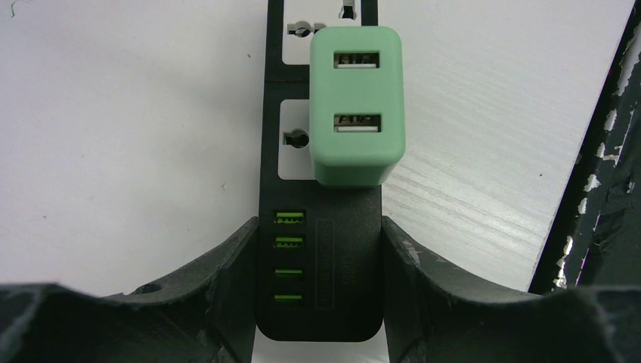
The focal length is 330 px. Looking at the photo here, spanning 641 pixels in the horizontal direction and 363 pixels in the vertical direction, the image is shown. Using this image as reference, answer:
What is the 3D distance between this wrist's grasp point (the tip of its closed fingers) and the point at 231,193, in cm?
4.8

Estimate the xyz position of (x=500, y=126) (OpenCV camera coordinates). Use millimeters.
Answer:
(87, -28, 162)

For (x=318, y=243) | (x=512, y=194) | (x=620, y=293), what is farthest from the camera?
(x=512, y=194)

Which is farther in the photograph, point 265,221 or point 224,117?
point 224,117

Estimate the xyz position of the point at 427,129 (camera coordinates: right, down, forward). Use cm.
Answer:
(5.1, -2.6, 16.3)

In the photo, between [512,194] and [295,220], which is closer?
[295,220]

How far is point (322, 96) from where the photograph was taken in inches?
3.41

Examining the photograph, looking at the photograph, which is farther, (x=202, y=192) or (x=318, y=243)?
(x=202, y=192)

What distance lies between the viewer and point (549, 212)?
15.5cm

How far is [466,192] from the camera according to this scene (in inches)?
6.20

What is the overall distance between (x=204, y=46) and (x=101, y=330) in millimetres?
164

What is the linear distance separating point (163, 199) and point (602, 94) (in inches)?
8.90

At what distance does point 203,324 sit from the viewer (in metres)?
0.071

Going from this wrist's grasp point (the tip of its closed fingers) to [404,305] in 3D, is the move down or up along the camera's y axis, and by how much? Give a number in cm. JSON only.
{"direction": "down", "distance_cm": 1.8}

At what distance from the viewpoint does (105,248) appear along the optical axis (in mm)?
158

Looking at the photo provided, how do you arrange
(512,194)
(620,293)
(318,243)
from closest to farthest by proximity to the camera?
(620,293) < (318,243) < (512,194)

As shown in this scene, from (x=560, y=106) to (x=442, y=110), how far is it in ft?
0.195

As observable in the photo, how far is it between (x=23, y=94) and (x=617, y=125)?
30.6 centimetres

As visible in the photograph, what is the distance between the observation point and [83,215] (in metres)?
0.161

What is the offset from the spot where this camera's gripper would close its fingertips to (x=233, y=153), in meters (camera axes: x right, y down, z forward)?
(-0.044, -0.033, 0.015)

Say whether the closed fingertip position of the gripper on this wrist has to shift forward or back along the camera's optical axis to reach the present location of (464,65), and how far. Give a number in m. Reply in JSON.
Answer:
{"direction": "forward", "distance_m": 0.019}

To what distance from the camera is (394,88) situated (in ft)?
0.283

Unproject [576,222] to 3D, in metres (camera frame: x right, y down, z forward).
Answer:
(0.119, 0.019, 0.153)

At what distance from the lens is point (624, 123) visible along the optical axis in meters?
0.159

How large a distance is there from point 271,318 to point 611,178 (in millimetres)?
169

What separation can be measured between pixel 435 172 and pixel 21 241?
8.14 inches

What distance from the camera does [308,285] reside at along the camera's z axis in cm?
12.3
